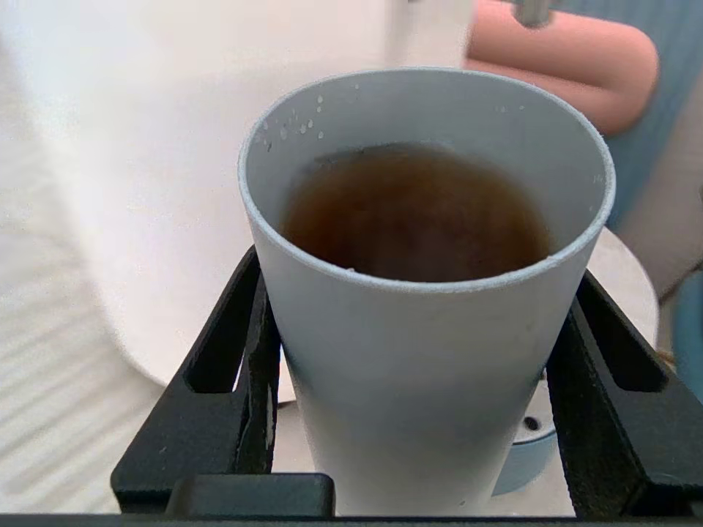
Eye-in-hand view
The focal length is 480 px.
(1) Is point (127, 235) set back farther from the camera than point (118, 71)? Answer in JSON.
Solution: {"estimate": true}
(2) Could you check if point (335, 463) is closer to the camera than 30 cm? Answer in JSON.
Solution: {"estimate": true}
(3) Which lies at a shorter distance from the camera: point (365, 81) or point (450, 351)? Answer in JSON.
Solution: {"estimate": "point (450, 351)"}
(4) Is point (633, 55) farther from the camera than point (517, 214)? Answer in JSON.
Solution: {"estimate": true}
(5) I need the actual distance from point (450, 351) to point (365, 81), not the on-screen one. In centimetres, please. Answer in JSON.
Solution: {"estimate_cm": 6.6}
